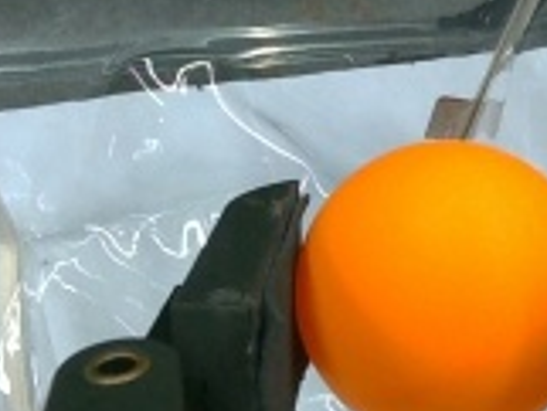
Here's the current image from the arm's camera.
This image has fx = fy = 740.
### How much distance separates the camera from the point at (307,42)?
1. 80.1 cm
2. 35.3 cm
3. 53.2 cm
2

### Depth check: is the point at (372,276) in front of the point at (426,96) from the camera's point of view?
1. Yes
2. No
1

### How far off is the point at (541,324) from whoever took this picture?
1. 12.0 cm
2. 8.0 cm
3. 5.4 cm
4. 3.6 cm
2

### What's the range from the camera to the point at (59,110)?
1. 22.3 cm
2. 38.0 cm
2

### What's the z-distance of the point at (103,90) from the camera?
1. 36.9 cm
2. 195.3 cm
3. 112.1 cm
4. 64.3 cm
1

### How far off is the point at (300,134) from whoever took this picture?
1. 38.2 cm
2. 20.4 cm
1

